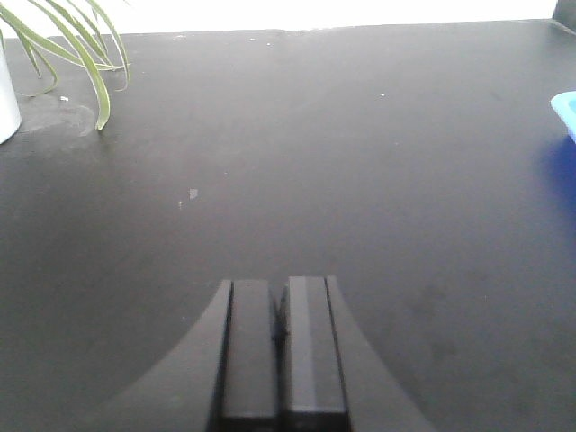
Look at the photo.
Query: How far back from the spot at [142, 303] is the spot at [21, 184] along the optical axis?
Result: 12.3 centimetres
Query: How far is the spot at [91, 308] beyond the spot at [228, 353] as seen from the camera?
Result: 20.4 centimetres
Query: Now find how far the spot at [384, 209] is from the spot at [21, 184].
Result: 33.1 centimetres
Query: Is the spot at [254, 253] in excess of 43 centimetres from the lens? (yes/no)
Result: no
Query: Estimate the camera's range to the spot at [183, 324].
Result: 27.9 centimetres
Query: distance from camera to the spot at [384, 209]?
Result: 36.0 centimetres
